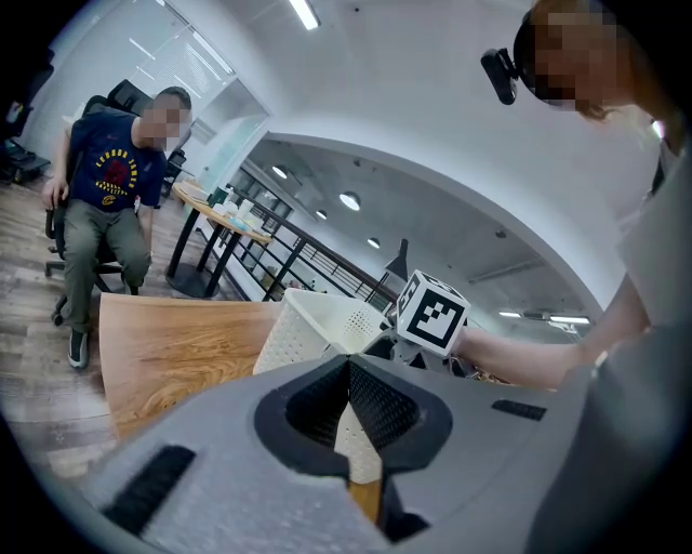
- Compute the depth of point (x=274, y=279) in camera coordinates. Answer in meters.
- About 1.61 m.
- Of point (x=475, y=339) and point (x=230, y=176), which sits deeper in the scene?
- I think point (x=230, y=176).
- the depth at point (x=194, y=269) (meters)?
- I'd estimate 1.31 m.
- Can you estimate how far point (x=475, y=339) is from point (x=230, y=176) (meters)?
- Around 3.30 m.
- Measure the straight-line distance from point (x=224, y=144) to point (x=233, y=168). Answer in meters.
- 0.90 m or so.
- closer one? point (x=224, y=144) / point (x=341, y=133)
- It looks like point (x=341, y=133) is nearer.
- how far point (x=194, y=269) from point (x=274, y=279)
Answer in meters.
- It comes to 0.87 m.
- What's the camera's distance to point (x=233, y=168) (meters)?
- 2.05 m.
